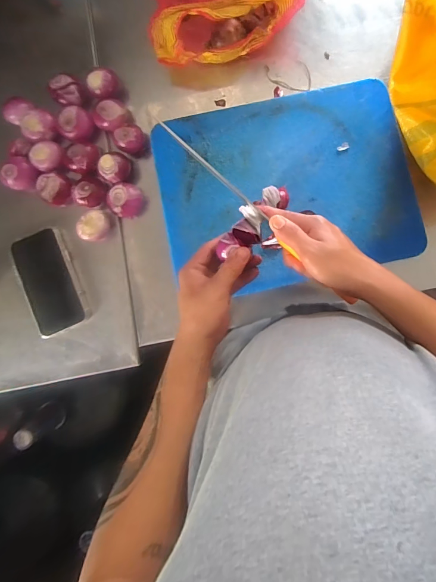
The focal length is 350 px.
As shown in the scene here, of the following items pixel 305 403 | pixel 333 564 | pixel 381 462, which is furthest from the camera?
pixel 305 403

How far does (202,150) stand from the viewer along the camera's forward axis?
21.22 inches

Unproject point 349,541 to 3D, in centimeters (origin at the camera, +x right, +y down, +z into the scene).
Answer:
(6.7, 11.6, 19.5)

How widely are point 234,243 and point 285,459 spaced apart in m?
0.250

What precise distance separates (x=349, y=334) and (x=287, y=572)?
0.653ft

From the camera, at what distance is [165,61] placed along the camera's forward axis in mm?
498

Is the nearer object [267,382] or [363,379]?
[363,379]

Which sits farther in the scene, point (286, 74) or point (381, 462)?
point (286, 74)

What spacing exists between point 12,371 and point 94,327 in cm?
13.8

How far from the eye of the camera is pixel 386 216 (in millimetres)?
495

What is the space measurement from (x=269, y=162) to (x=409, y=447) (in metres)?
0.426

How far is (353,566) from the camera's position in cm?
18.6

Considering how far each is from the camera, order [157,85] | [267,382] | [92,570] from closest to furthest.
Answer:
[267,382]
[92,570]
[157,85]

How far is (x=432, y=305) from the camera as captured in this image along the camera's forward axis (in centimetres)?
34.5

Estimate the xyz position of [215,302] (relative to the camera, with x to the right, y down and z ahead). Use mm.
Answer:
(2, 6, 431)

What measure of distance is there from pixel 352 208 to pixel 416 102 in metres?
0.186

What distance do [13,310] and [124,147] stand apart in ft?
1.029

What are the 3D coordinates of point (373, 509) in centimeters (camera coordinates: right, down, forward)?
(8.4, 10.8, 20.3)

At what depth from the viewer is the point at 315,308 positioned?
1.381 ft

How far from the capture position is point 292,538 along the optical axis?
0.666ft

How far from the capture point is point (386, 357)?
0.319 m

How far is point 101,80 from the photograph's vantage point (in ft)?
1.700

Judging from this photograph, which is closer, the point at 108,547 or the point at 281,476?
the point at 281,476
